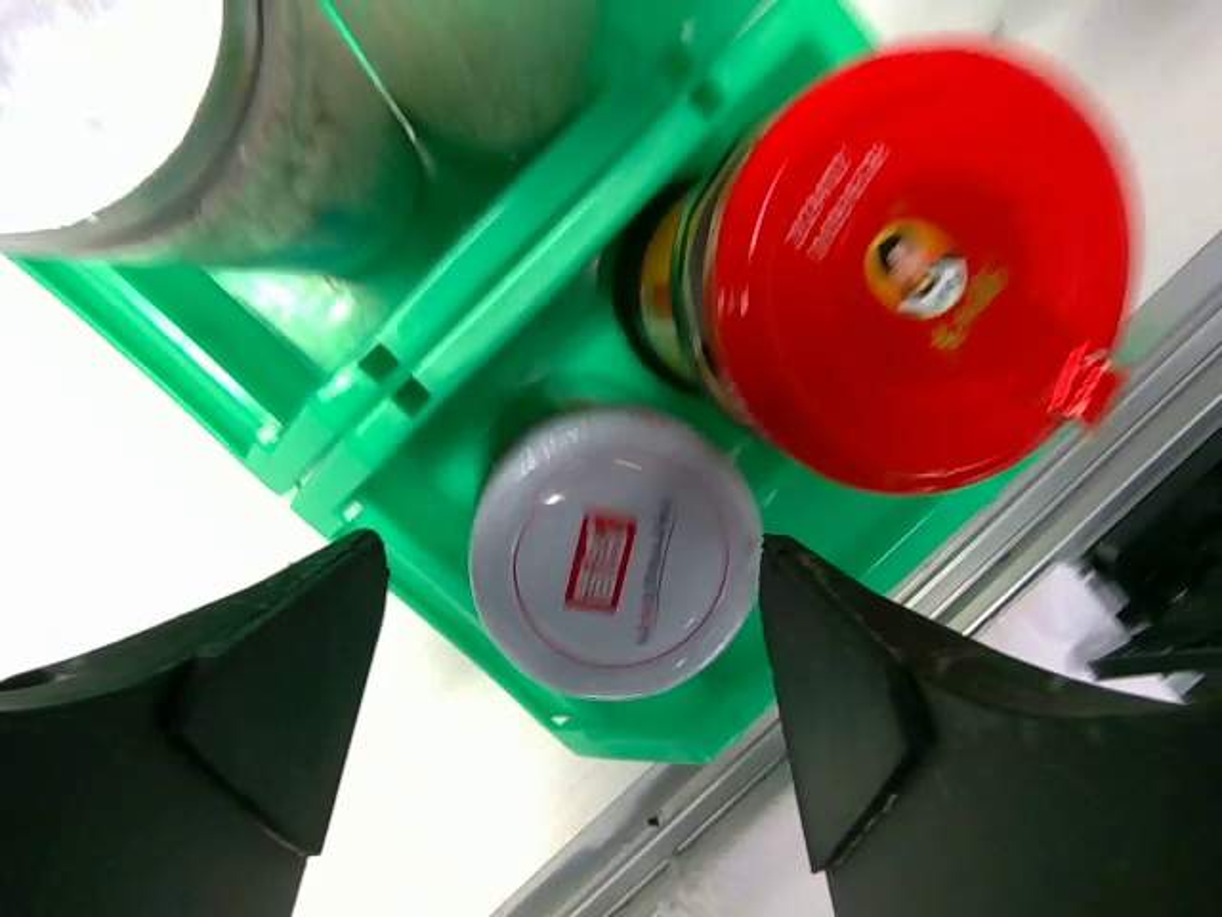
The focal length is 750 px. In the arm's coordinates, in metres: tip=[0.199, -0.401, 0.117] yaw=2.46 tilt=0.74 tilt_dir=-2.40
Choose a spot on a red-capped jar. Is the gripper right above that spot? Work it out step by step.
Red-capped jar: pixel (902, 272)
Spot straight below the gripper: (564, 534)
Gap right in the image ≈ 0.044 m
Gap up in the image ≈ 0.050 m
Image right, in the arm's axes = (cos(yaw), sin(yaw)) = (cos(2.46), sin(2.46)) = (-0.777, 0.630)
Image up, in the arm's axes = (-sin(yaw), cos(yaw)) = (-0.630, -0.777)
Move = gap right * image right + gap up * image up = 0.044 * (-0.777, 0.630) + 0.050 * (-0.630, -0.777) = (-0.066, -0.011) m
Target = tip + move = (0.199, -0.401) + (-0.066, -0.011) = (0.133, -0.412) m
Length of the move = sqrt((-0.066)^2 + (-0.011)^2) = 0.067 m
Lined up (within 0.02 m)? 0.067 >= 0.02, so no
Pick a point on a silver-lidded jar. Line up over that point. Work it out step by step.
Silver-lidded jar: pixel (201, 132)
Spot straight below the gripper: (564, 534)
Gap right in the image ≈ -0.047 m
Gap up in the image ≈ 0.065 m
Image right, in the arm's axes = (cos(yaw), sin(yaw)) = (cos(2.46), sin(2.46)) = (-0.777, 0.630)
Image up, in the arm's axes = (-sin(yaw), cos(yaw)) = (-0.630, -0.777)
Move = gap right * image right + gap up * image up = -0.047 * (-0.777, 0.630) + 0.065 * (-0.630, -0.777) = (-0.004, -0.080) m
Target = tip + move = (0.199, -0.401) + (-0.004, -0.080) = (0.195, -0.481) m
Length of the move = sqrt((-0.004)^2 + (-0.080)^2) = 0.080 m
Lined up already (within 0.02 m)? 0.080 >= 0.02, so no
